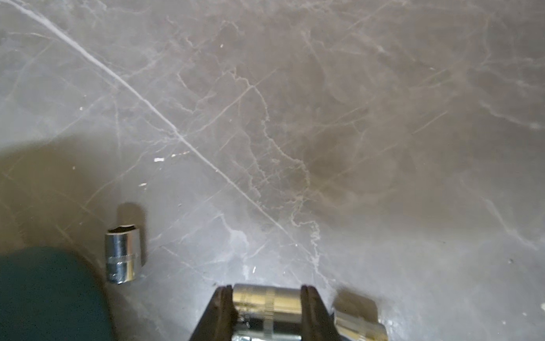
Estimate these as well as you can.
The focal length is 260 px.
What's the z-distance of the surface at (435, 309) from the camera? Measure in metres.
0.144
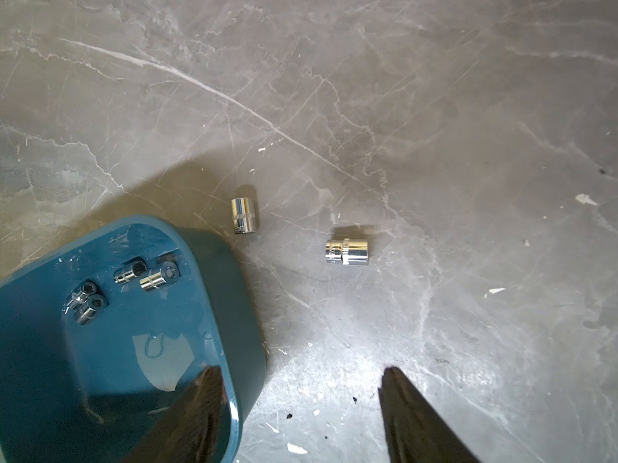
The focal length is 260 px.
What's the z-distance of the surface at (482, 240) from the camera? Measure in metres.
0.175
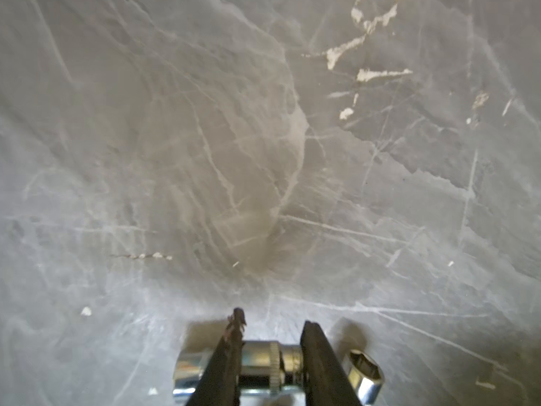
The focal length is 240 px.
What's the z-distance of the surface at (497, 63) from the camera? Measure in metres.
0.129
